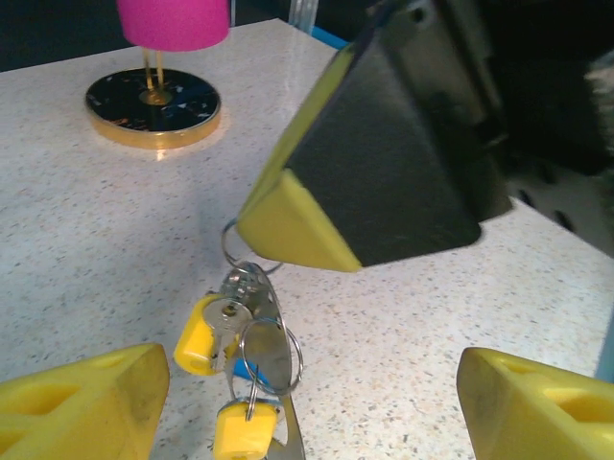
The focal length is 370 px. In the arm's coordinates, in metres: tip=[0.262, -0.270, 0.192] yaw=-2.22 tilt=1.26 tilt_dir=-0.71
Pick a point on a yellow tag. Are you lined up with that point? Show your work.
Yellow tag: pixel (242, 440)
Going straight down, the gripper lands: below the picture
Gap right in the picture ≈ -0.013 m
Gap up in the picture ≈ 0.001 m
Picture right, in the arm's axes = (cos(yaw), sin(yaw)) = (cos(-2.22), sin(-2.22)) = (-0.605, -0.797)
Picture up, in the arm's axes = (-sin(yaw), cos(yaw)) = (0.797, -0.605)
Move = gap right × picture right + gap up × picture up = -0.013 × (-0.605, -0.797) + 0.001 × (0.797, -0.605) = (0.009, 0.010) m
New position = tip + move = (0.262, -0.270) + (0.009, 0.010) = (0.271, -0.260) m
Distance to move = √(0.009² + 0.010²) = 0.013 m
Lined up (within 0.02 m)? 0.013 < 0.02, so yes
